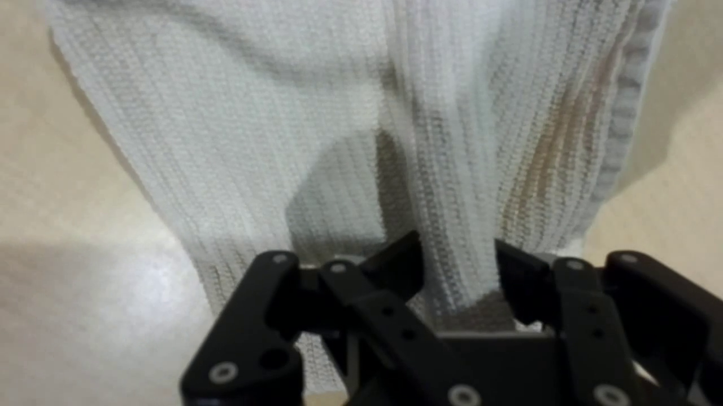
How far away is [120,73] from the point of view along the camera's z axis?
0.141 metres

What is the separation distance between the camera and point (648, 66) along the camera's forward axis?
152 mm

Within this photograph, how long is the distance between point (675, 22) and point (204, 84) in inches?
7.27

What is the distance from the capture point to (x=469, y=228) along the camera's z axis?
13.6cm

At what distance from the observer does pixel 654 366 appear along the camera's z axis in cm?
11.3

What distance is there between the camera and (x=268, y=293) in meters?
0.107

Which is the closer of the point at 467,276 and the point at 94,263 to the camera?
the point at 467,276

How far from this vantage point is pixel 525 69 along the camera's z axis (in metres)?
0.155

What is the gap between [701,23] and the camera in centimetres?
16.8

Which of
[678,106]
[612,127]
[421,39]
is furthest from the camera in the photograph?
[678,106]

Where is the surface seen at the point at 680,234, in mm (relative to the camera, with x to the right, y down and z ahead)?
(147, 14, 193)

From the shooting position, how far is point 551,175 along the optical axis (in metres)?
0.161

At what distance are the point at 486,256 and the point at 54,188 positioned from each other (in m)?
0.163

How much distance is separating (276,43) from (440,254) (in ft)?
0.301

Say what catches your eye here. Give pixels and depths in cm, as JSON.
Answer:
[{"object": "towel", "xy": [225, 135], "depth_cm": 15.1}]

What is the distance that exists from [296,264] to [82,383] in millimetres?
134

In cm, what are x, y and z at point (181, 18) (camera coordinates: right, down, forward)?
(-6.1, -6.3, 13.9)

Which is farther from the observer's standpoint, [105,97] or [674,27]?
[674,27]
